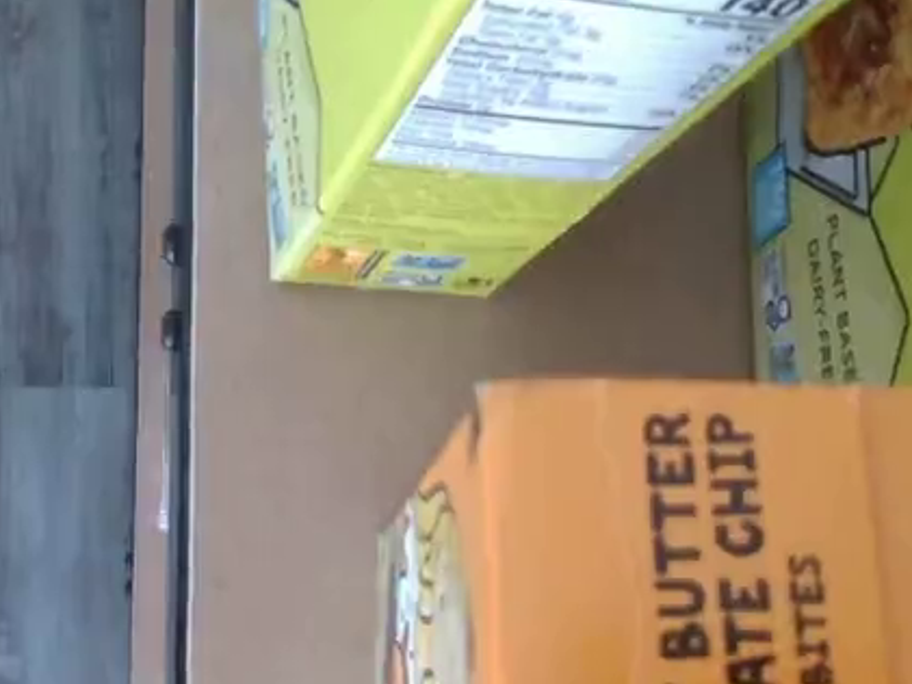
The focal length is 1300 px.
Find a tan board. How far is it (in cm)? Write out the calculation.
Position in the image: (319, 488)
Edges: (195, 358), (750, 365)
Apparent size = sqrt((750 - 195)^2 + (365 - 358)^2) = 555 px
Real size ≈ 12.3 cm
Depth = focal length * real size / apparent size = 1300 * 12.3 / 555 = 28.8 cm
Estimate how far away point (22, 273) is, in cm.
100.3
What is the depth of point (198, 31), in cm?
29.2
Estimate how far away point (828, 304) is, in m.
0.262
